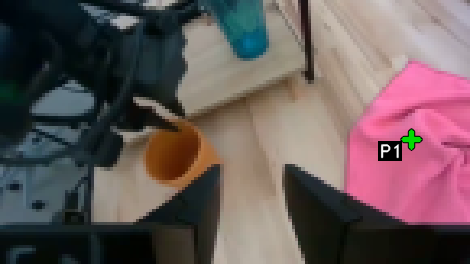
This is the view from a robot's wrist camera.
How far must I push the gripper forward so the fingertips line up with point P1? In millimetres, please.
162
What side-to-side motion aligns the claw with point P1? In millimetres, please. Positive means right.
200
